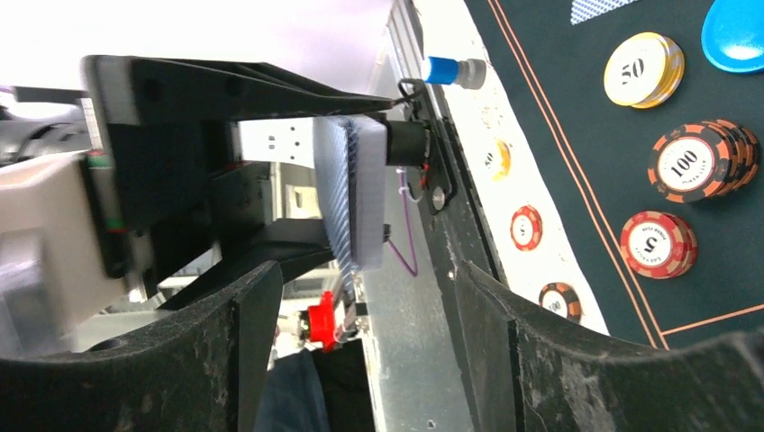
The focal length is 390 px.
Operator: How far in front of the end effector tip, along its axis, is the blue disc seen at x=737, y=31? A rough figure will do.
Robot: ~11 centimetres
